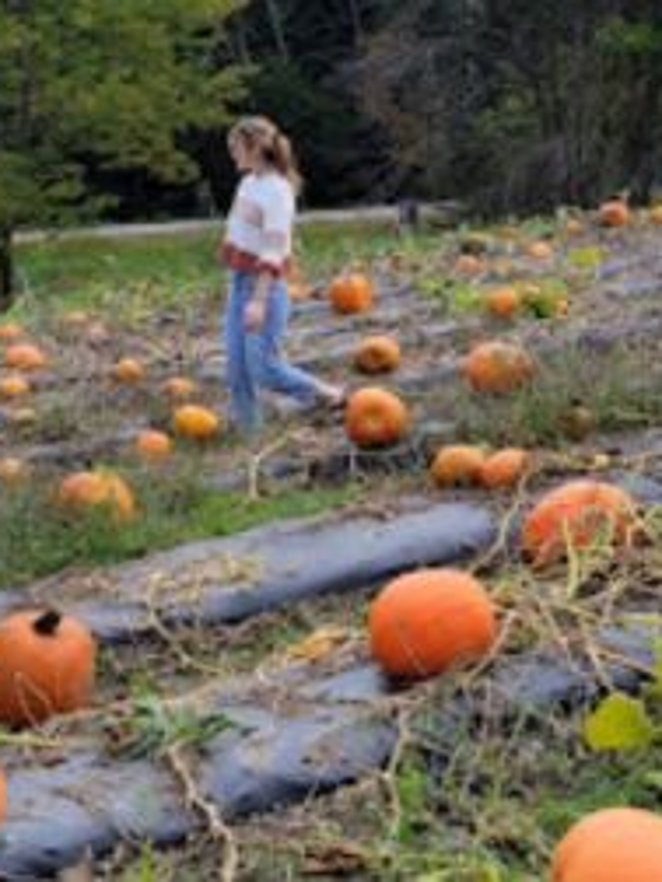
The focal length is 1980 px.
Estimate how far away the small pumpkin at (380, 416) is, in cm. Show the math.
Opposite edges: (343, 416), (410, 416)
True size ≈ 22.2 cm
Apparent size = 410 − 343 = 67 px
Depth = focal length × true size / apparent size = 1980 × 22.2 / 67 = 656.1 cm
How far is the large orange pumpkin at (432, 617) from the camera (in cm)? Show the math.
Opposite edges: (366, 623), (498, 623)
True size ≈ 25.0 cm
Apparent size = 498 − 366 = 132 px
Depth = focal length × true size / apparent size = 1980 × 25.0 / 132 = 375.0 cm
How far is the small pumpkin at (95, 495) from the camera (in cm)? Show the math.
Opposite edges: (57, 487), (135, 507)
True size ≈ 24.1 cm
Apparent size = √((135 − 57)² + (507 − 487)²) = 81 px
Depth = focal length × true size / apparent size = 1980 × 24.1 / 81 = 589.1 cm
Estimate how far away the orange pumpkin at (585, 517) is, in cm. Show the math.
Opposite edges: (521, 534), (633, 501)
True size ≈ 25.6 cm
Apparent size = √((633 − 521)² + (534 − 501)²) = 117 px
Depth = focal length × true size / apparent size = 1980 × 25.6 / 117 = 433.2 cm
